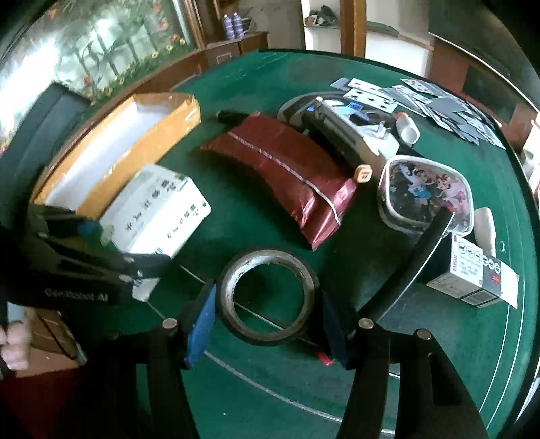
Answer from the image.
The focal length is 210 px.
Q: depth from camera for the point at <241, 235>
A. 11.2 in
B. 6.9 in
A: B
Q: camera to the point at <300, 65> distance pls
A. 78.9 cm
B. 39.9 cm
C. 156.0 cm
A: B
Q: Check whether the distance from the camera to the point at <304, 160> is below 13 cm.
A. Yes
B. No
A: B
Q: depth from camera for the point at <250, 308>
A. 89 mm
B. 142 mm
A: B
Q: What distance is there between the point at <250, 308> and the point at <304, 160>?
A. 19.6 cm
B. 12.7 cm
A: B
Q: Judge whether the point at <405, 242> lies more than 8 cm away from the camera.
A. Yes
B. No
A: A
